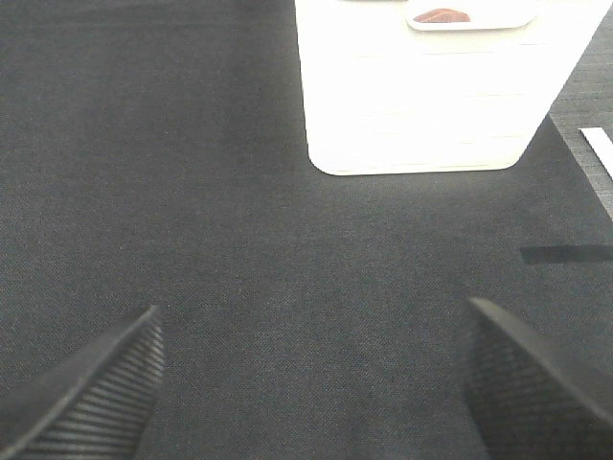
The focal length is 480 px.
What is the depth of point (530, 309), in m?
0.40
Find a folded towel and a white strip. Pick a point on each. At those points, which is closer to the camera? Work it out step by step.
Folded towel: at (440, 14), depth ≈ 33.4 cm
White strip: at (602, 147), depth ≈ 52.3 cm
Compare the depths: 33.4 < 52.3
Closer: folded towel
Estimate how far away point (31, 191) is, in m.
0.47
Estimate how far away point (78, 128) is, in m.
0.52
